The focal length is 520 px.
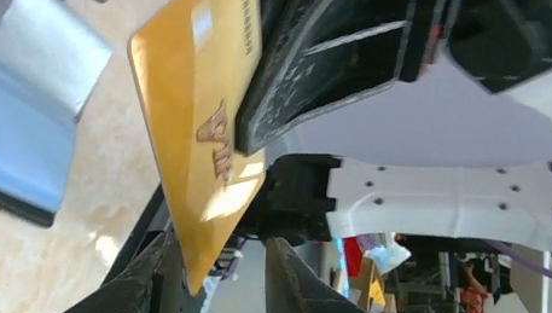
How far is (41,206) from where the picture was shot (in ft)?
1.119

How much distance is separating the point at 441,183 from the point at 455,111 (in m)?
0.330

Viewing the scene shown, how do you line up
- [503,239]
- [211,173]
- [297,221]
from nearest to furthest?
[211,173]
[503,239]
[297,221]

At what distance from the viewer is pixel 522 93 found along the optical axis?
1.057 ft

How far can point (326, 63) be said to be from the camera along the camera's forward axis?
0.182 metres

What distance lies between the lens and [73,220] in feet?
1.257

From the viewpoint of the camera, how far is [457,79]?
0.754 meters

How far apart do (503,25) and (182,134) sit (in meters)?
0.201

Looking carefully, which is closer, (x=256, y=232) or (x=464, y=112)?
(x=256, y=232)

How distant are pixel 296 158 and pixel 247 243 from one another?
0.657 ft

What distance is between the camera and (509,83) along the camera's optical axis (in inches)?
11.78

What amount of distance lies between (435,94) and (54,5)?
1.891ft

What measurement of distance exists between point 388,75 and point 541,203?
0.309m

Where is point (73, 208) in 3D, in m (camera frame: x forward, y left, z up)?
(0.384, 0.156, -0.040)

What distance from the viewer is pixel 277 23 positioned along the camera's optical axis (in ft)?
0.523

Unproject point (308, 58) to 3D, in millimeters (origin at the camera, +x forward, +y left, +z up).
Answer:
(169, -10, 31)

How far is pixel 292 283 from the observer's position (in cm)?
10.5

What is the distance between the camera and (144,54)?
0.355ft

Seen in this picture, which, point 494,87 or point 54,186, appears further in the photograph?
point 54,186

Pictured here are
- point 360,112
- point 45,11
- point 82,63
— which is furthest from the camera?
point 360,112

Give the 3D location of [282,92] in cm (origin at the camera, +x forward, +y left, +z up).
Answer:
(16.0, -0.1, 1.9)

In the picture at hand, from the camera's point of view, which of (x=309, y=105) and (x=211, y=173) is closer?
(x=211, y=173)

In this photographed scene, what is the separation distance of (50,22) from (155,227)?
0.224m
